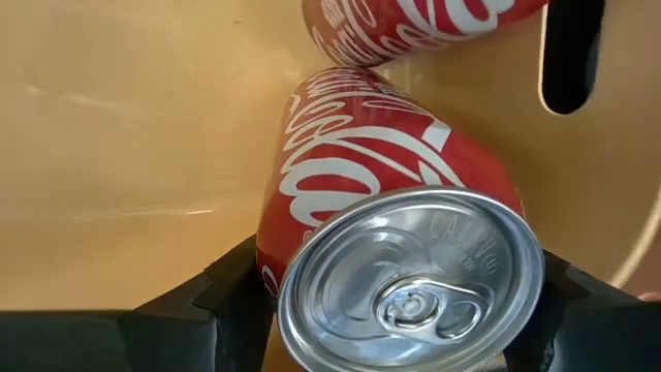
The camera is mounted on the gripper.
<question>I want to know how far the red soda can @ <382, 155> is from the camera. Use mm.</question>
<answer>63 millimetres</answer>
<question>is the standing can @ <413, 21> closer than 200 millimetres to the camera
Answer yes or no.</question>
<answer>yes</answer>
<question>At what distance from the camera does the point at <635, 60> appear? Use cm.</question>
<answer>8.9 centimetres</answer>
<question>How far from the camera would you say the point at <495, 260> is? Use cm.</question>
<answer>6.6 centimetres</answer>
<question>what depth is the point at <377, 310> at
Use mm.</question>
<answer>67 millimetres</answer>
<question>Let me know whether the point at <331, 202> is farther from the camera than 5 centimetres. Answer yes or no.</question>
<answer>yes</answer>
